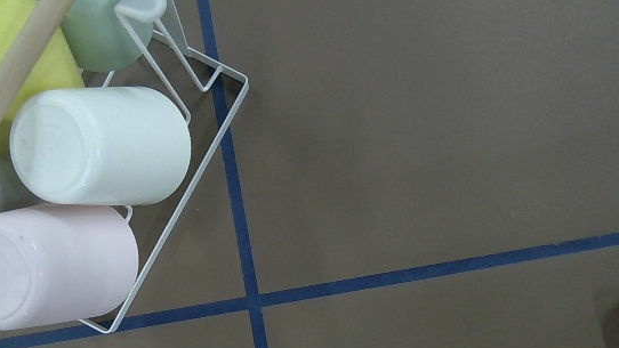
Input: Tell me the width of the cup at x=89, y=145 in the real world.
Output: To fit around the cup at x=89, y=145, the fingers should spread 61 mm.
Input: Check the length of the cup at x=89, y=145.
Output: The overall length of the cup at x=89, y=145 works out to 101 mm.
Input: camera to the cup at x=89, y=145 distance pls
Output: The cup at x=89, y=145 sits 263 mm from the camera.
